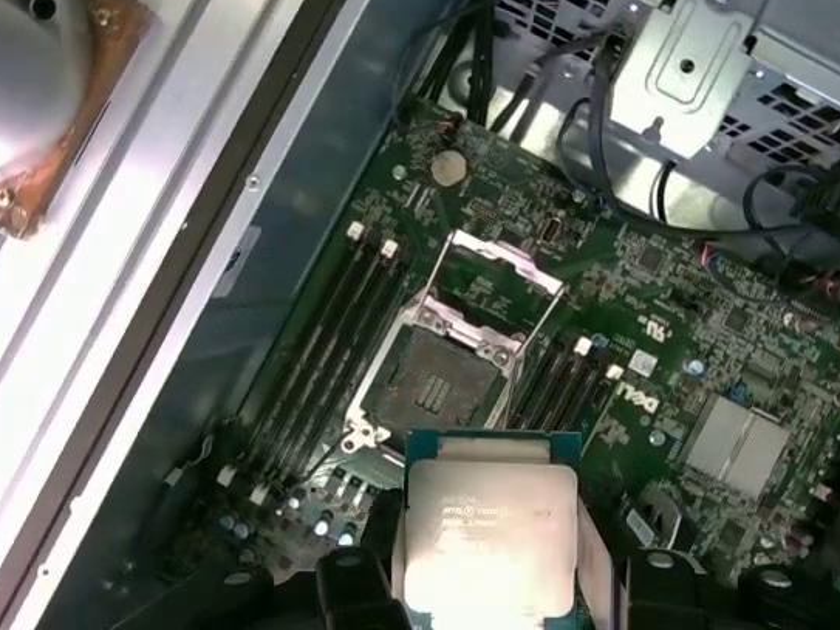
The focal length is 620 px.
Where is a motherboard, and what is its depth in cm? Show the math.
Position in the image: (478, 296)
Edge pixels: (295, 305), (800, 557)
Span in the image = √((800 - 295)² + (557 - 305)²) = 564 px
Physical span ≈ 31.1 cm
Depth = focal length · physical span / span in the image = 620 · 31.1 / 564 = 34.2 cm
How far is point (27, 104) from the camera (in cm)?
32.8
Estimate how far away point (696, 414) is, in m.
0.340
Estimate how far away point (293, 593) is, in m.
0.103
